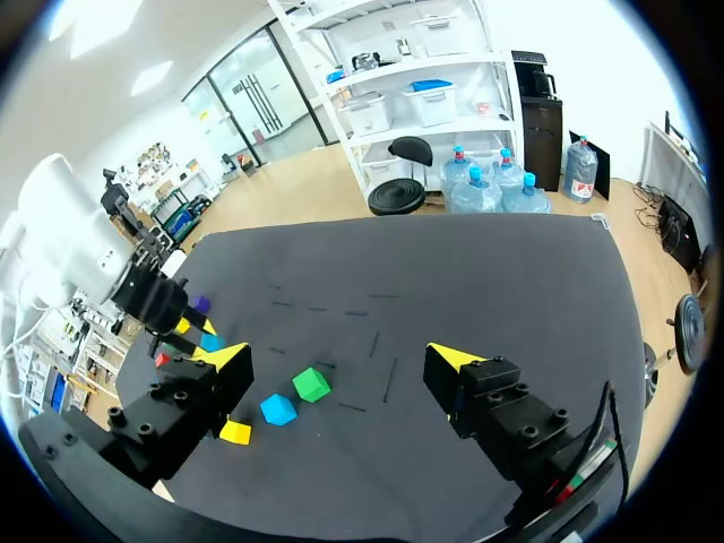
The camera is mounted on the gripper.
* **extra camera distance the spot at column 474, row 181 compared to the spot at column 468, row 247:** 60.1 centimeters
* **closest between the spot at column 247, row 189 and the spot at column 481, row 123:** the spot at column 481, row 123
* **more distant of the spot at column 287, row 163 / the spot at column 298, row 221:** the spot at column 287, row 163
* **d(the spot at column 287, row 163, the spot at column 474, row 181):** 327.6 centimeters
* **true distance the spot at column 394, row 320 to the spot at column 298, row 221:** 194.3 centimeters
